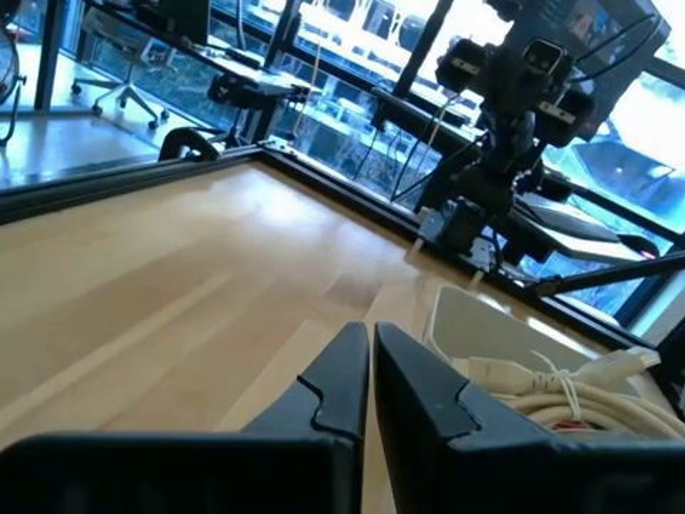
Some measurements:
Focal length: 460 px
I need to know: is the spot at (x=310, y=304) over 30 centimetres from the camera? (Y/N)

Y

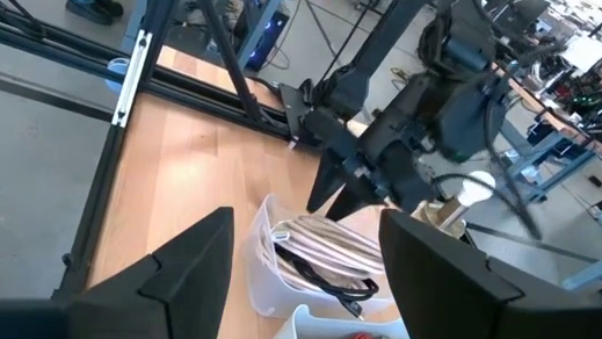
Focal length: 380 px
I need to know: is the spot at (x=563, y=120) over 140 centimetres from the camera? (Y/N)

Y

